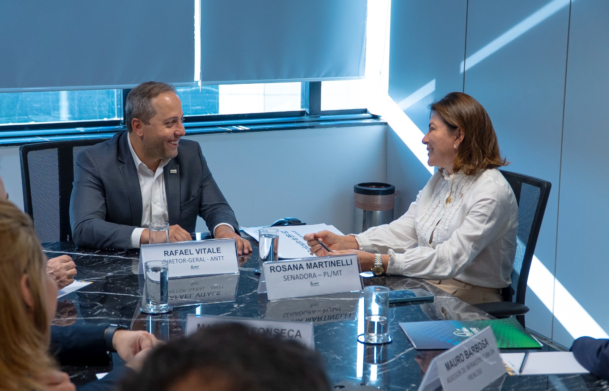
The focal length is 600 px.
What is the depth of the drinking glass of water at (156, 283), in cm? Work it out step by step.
Endpoints: (156, 260), (155, 313)
Physical span ≈ 14.6 cm
Span in the image = sqrt((156 - 155)^2 + (313 - 260)^2) = 53 px
Depth = focal length * physical span / span in the image = 600 * 14.6 / 53 = 165.3 cm
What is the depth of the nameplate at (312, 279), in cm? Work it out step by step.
Endpoints: (265, 281), (359, 271)
Physical span ≈ 28.9 cm
Span in the image = sqrt((359 - 265)^2 + (281 - 271)^2) = 95 px
Depth = focal length * physical span / span in the image = 600 * 28.9 / 95 = 182.5 cm
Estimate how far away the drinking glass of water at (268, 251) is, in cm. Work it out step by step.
Endpoints: (262, 228), (261, 269)
Physical span ≈ 13.4 cm
Span in the image = sqrt((262 - 261)^2 + (269 - 228)^2) = 41 px
Depth = focal length * physical span / span in the image = 600 * 13.4 / 41 = 196.1 cm
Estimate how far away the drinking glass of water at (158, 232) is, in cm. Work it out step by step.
Endpoints: (158, 221), (158, 243)
Physical span ≈ 7.2 cm
Span in the image = 243 - 221 = 22 px
Depth = focal length * physical span / span in the image = 600 * 7.2 / 22 = 196.4 cm
